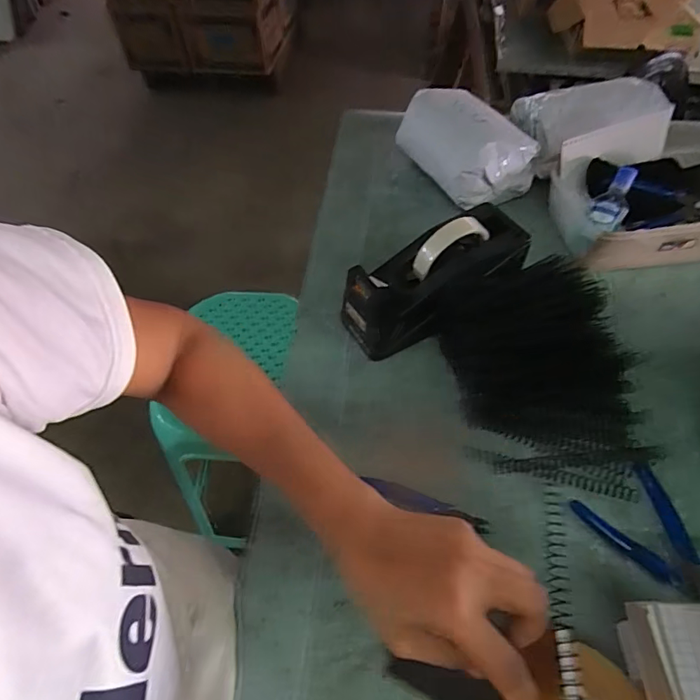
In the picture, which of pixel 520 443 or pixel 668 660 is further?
pixel 520 443

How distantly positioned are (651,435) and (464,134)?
0.460 meters

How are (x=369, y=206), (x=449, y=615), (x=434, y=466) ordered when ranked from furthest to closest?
(x=369, y=206)
(x=434, y=466)
(x=449, y=615)

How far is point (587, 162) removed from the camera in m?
0.631

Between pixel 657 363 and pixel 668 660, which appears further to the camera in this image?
pixel 657 363

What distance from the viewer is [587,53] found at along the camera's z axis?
1228 millimetres

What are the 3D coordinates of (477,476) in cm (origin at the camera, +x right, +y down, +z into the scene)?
(12.1, 12.0, 44.8)

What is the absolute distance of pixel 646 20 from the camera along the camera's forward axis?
119.8 cm

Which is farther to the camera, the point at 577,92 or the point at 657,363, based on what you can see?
the point at 577,92

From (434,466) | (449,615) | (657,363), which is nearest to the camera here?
(449,615)

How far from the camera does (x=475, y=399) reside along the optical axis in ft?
1.592

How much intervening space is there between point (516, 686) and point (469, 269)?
0.369 m

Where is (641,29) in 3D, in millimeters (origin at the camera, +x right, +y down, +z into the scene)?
(732, -804, 1187)

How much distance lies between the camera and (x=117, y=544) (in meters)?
0.222

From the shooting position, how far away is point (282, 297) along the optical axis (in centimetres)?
92.8

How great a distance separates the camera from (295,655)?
36.8 cm

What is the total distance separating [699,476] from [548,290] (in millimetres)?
223

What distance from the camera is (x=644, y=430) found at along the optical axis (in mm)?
465

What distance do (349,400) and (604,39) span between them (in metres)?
1.275

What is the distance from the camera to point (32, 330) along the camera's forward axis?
0.752ft

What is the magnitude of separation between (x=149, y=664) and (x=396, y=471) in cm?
27.7

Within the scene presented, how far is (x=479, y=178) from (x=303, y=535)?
1.578 feet

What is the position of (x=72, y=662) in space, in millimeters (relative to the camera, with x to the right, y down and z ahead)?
(-111, 125, 189)
